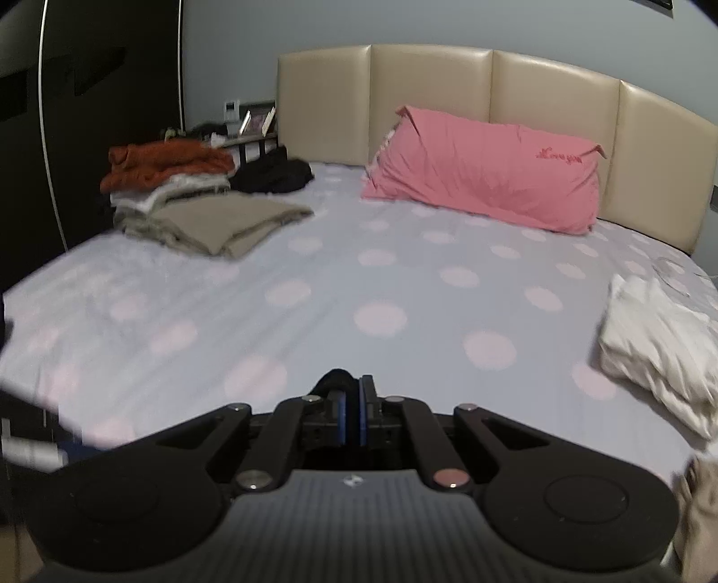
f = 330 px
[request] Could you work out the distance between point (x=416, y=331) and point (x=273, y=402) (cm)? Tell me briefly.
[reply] Between point (x=416, y=331) and point (x=273, y=402), the distance is 19.9 centimetres.
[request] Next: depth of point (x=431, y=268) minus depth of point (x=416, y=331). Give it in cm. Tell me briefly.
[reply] Along the optical axis, point (x=431, y=268) is offset behind point (x=416, y=331) by 14.8 centimetres.
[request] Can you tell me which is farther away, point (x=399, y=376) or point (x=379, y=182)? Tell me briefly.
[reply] Of the two, point (x=399, y=376) and point (x=379, y=182), the farther is point (x=379, y=182).
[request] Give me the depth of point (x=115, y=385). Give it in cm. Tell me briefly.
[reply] Point (x=115, y=385) sits 31.6 centimetres from the camera.
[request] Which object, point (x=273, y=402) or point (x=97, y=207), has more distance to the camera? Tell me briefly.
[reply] Of the two, point (x=273, y=402) and point (x=97, y=207), the farther is point (x=97, y=207).
